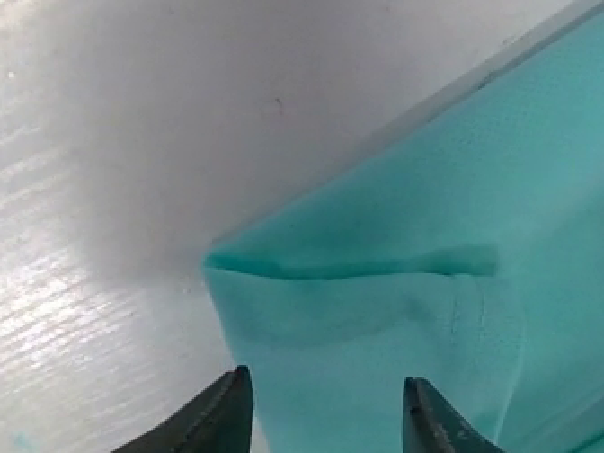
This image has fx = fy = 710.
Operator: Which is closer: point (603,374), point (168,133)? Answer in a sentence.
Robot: Checking point (603,374) against point (168,133), the one with less depth is point (168,133).
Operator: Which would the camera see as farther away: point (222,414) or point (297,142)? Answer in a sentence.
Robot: Seen from the camera, of point (222,414) and point (297,142) the further one is point (297,142).
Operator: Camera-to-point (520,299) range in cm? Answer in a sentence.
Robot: In this image, the depth of point (520,299) is roughly 18.4 cm.
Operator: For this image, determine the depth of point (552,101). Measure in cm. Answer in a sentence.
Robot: Looking through the camera, point (552,101) is about 16.8 cm away.
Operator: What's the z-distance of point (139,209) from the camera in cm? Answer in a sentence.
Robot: The distance between the lens and point (139,209) is 16.1 cm.
